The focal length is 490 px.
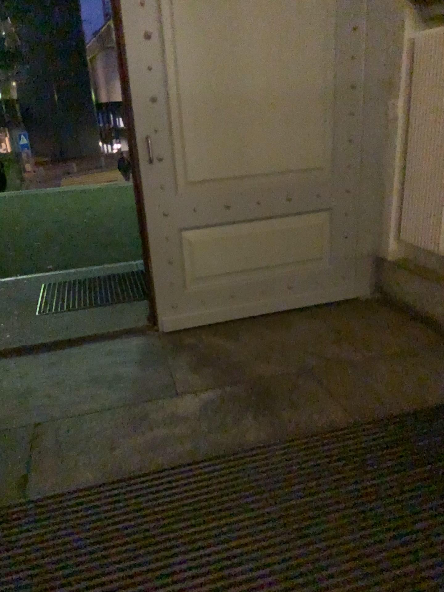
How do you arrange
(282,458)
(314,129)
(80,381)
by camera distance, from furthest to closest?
(314,129)
(80,381)
(282,458)

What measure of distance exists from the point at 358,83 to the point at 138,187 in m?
1.44

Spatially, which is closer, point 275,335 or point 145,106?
point 145,106

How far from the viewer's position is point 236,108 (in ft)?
9.06

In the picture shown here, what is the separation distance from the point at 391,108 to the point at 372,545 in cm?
243

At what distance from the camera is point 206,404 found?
91.7 inches

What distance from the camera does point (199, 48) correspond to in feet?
8.55

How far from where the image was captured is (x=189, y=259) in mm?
2998

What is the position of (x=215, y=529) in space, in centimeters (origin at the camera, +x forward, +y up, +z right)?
(165, -82, -2)

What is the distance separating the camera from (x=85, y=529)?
1.68 meters

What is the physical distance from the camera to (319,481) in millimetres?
1831

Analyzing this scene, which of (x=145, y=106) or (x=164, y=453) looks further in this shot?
(x=145, y=106)

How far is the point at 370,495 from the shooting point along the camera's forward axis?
1.76m

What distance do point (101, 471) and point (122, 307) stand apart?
1.65 metres

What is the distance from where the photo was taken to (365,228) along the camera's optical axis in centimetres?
321

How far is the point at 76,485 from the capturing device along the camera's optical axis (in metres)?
1.86

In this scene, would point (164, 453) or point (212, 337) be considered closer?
point (164, 453)

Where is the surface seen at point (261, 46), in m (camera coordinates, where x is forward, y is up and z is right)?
(2.69, 1.34, 0.22)

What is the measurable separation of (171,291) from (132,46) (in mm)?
1380

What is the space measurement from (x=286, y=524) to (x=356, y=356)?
1.22 m

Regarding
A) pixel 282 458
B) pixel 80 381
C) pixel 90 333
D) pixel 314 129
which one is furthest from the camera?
pixel 90 333

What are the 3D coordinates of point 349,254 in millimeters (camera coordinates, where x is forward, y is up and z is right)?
(3264, 236, 860)

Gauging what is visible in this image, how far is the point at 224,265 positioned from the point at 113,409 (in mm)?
1167
